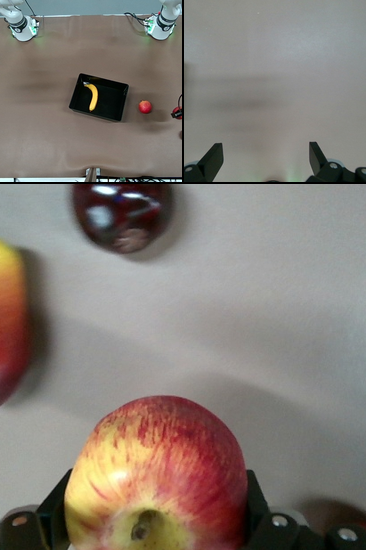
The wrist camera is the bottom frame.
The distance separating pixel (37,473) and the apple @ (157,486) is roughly 21.3 cm.
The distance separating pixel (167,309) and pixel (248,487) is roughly 14.2 cm.
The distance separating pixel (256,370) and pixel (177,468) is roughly 15.1 cm.
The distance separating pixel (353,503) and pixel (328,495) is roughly 2.0 cm.
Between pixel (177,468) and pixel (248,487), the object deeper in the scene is pixel (248,487).
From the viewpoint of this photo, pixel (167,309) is 24.3 cm away.
